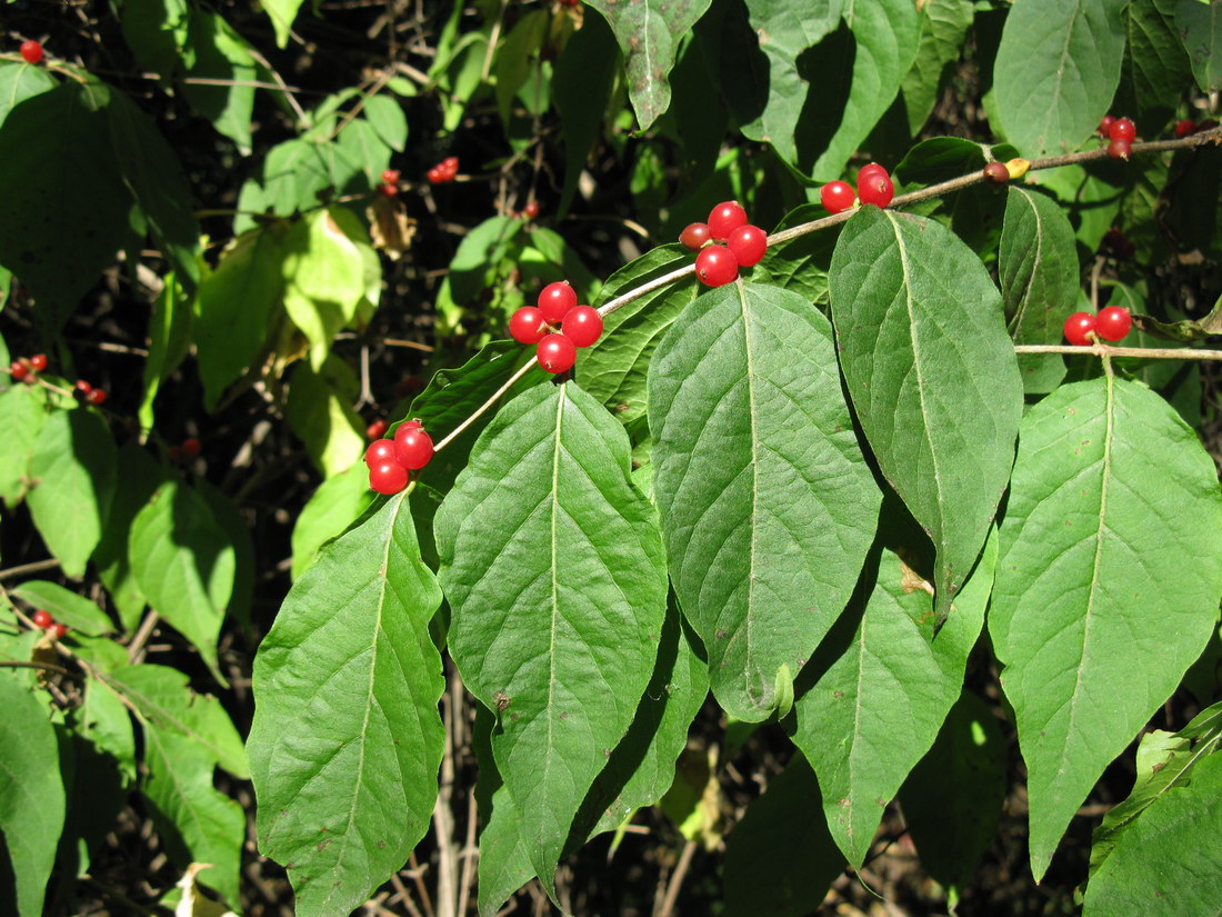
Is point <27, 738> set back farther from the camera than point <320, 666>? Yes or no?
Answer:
yes
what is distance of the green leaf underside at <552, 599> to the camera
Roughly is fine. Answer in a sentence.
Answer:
The green leaf underside at <552, 599> sits about 0.17 m away.
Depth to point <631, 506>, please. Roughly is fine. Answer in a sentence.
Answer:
It's 0.17 m away.
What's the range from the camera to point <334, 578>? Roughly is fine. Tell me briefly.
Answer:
Somewhere near 0.18 m.
